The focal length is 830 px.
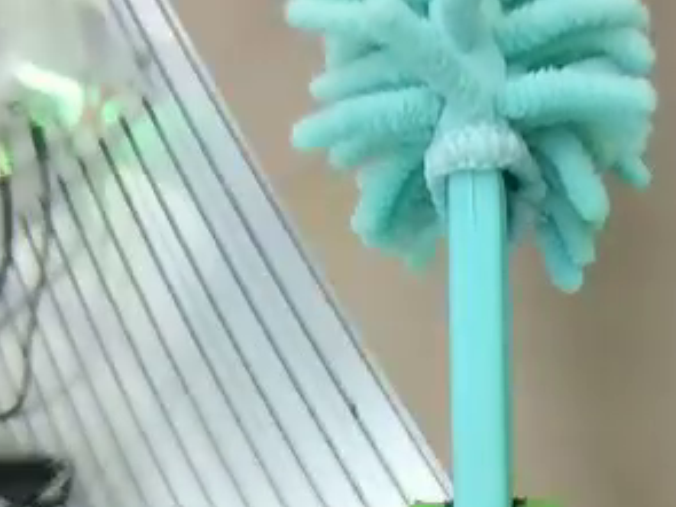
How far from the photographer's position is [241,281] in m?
0.69

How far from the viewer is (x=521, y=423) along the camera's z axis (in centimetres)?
42.4

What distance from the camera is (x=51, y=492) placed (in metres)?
0.72

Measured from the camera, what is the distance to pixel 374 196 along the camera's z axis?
6.00 inches

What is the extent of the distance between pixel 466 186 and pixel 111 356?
644 millimetres

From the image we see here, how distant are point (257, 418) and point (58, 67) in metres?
0.39

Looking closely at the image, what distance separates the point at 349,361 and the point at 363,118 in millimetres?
500

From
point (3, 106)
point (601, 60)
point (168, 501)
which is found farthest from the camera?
point (3, 106)

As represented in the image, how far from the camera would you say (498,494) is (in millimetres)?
124

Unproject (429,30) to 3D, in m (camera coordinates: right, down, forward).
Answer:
(0.014, -0.036, 0.130)

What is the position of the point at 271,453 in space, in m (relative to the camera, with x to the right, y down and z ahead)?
(-0.055, 0.155, 0.642)

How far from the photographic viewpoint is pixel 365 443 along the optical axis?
1.997 ft

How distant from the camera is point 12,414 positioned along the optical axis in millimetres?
774

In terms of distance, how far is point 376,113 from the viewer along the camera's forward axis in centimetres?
14.0

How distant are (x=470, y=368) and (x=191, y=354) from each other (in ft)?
1.92

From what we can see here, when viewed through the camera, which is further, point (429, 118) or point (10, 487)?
point (10, 487)

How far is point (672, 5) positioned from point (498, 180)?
0.36 metres

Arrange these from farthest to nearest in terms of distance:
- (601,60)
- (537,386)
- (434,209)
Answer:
(537,386) > (434,209) > (601,60)

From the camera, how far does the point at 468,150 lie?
13.3cm

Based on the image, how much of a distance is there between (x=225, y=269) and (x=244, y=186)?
0.234 ft

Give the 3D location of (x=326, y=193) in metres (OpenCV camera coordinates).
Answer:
(-0.007, -0.036, 0.503)

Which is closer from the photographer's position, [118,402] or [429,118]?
[429,118]

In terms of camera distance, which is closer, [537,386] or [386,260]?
[537,386]
